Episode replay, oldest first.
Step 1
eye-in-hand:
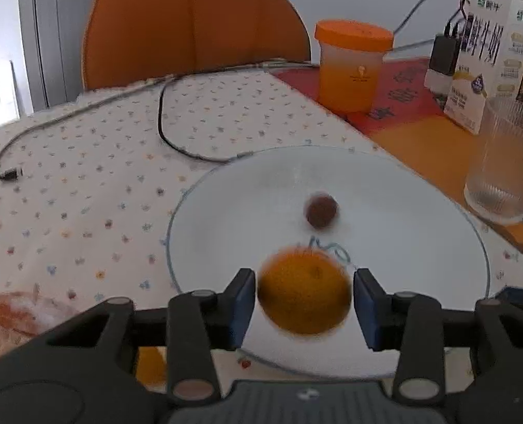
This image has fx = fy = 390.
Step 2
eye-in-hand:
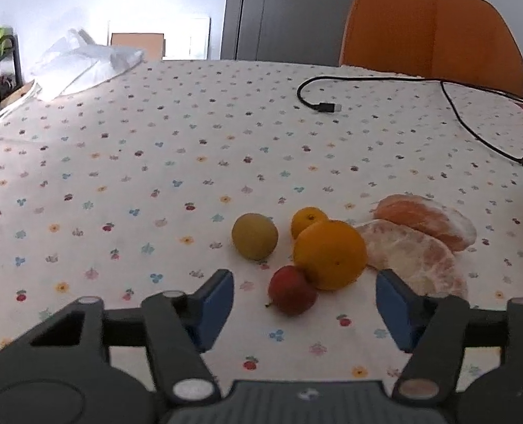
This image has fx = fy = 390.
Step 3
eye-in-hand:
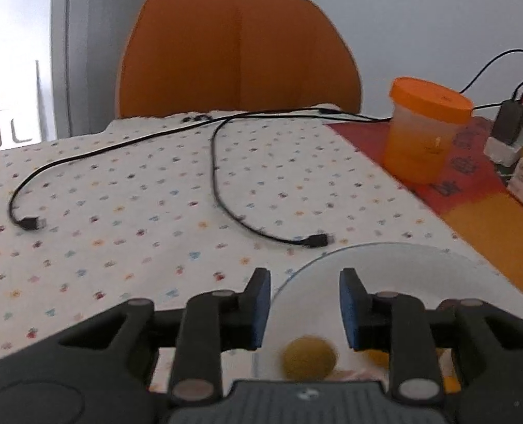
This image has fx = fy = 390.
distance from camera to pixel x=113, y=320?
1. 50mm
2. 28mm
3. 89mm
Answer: 3
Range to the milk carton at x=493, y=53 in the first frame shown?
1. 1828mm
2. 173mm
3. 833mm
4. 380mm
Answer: 4
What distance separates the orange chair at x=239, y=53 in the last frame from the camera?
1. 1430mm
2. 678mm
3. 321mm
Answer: 2
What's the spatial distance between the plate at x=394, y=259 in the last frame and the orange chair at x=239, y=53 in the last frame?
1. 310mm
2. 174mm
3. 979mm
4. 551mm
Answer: 4
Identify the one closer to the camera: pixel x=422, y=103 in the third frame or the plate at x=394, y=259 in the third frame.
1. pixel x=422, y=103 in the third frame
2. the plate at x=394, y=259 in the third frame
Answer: 2
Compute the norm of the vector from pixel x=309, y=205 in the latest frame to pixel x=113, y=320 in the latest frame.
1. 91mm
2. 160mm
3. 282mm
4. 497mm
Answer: 3
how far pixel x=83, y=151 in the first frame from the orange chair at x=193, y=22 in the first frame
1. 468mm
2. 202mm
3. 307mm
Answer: 1
